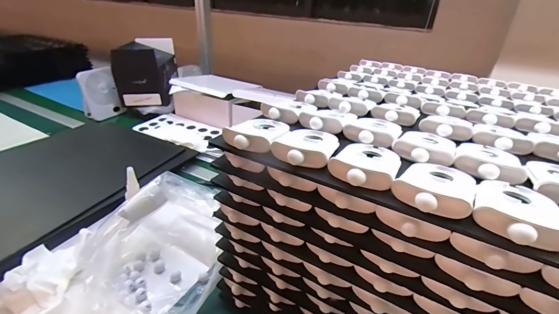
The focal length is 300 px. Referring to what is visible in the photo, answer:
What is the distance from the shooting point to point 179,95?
1001 mm

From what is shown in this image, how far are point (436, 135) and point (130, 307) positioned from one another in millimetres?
474

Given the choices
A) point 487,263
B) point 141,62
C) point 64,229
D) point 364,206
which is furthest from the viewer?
point 141,62

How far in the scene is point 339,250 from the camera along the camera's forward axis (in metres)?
0.32

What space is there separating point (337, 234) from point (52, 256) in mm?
466

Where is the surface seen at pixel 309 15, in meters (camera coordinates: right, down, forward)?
(0.187, -0.877, 1.892)

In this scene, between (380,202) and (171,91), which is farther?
(171,91)

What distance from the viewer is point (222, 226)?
1.357ft

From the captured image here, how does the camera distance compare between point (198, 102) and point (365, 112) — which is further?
point (198, 102)

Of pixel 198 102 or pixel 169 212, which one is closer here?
pixel 169 212

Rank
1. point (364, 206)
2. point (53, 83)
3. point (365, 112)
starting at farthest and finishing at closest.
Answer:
point (53, 83) → point (365, 112) → point (364, 206)

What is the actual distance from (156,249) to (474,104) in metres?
0.66

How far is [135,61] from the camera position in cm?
96.4

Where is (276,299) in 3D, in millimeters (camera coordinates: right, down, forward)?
(-4, 186, 399)

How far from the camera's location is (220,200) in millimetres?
382

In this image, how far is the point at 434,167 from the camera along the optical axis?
0.29 metres

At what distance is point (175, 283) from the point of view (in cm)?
48.5

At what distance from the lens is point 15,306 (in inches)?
16.80

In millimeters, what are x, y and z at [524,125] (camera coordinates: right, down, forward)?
(333, -43, 413)

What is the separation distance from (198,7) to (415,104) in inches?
38.09

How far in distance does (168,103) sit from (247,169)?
2.673ft

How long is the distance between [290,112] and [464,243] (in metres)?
0.24

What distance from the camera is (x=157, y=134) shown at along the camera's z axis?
3.016ft
